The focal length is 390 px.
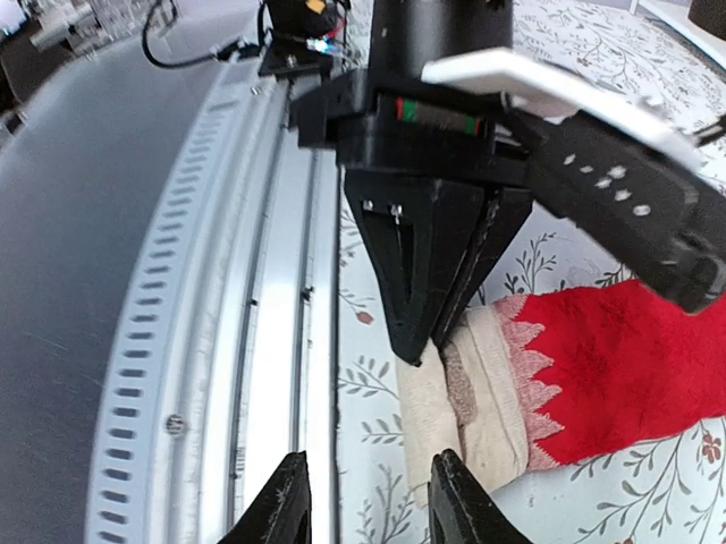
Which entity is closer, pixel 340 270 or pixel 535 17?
pixel 340 270

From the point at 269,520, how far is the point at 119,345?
0.566ft

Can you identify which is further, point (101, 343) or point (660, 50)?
point (660, 50)

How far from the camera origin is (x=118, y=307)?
199 mm

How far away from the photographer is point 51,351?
0.609ft

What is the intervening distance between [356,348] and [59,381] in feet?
0.593

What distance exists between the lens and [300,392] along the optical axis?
0.550 ft

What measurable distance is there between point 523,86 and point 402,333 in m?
0.102

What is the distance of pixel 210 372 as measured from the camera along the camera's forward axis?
17.5 cm

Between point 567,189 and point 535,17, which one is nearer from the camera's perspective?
point 567,189

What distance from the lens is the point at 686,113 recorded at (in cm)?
26.7

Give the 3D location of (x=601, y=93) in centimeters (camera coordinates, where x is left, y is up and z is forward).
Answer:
(-4.9, 3.6, 6.4)

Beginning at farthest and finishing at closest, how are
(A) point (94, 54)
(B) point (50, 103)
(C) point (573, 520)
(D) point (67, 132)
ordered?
(A) point (94, 54)
(B) point (50, 103)
(D) point (67, 132)
(C) point (573, 520)

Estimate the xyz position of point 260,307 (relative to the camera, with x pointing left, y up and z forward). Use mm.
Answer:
(54, -20, 194)

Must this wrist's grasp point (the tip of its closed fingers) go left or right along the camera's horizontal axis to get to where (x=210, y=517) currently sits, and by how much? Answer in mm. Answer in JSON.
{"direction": "left", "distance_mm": 69}

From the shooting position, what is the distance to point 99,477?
0.144 meters

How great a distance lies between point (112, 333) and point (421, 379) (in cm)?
17.4

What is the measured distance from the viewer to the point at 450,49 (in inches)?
4.36

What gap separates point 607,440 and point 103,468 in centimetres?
23.6

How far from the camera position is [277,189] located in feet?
0.789

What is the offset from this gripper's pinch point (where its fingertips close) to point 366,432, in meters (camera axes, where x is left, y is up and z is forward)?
(0.000, -0.017, 0.062)

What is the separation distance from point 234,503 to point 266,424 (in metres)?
0.040

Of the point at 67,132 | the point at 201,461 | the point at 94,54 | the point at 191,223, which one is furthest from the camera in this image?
the point at 94,54

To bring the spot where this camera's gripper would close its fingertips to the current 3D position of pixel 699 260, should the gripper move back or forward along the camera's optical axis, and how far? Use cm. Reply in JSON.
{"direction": "back", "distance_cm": 4.4}

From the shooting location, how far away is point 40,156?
1.071ft

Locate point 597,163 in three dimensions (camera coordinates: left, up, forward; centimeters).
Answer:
(-4.8, 2.2, 6.7)

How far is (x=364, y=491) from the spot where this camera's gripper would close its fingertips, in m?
0.062
